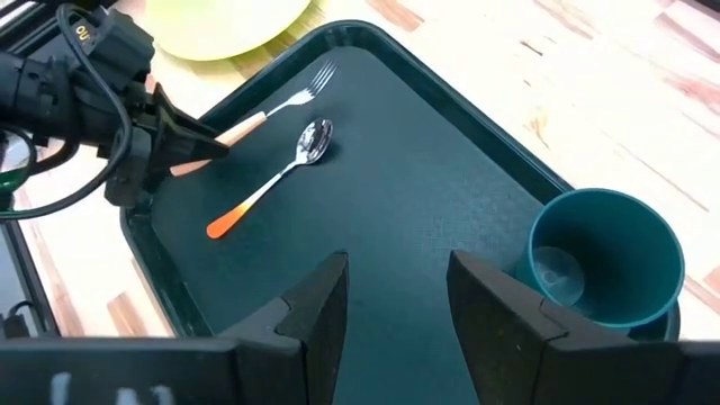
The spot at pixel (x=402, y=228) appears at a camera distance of 0.351m.
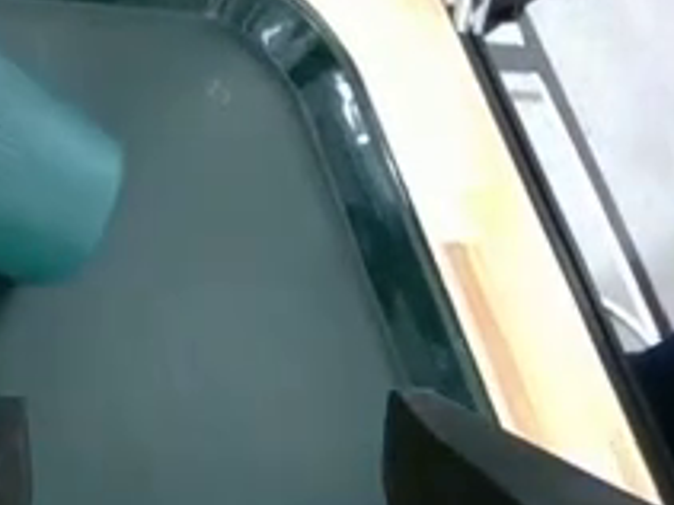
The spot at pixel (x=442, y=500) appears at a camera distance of 0.094m.
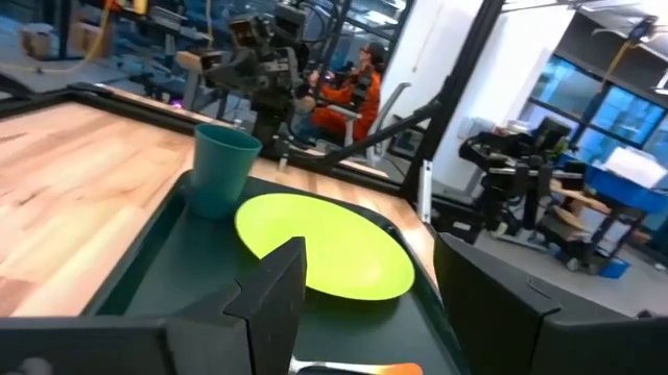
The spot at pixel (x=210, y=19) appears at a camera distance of 3.479m.
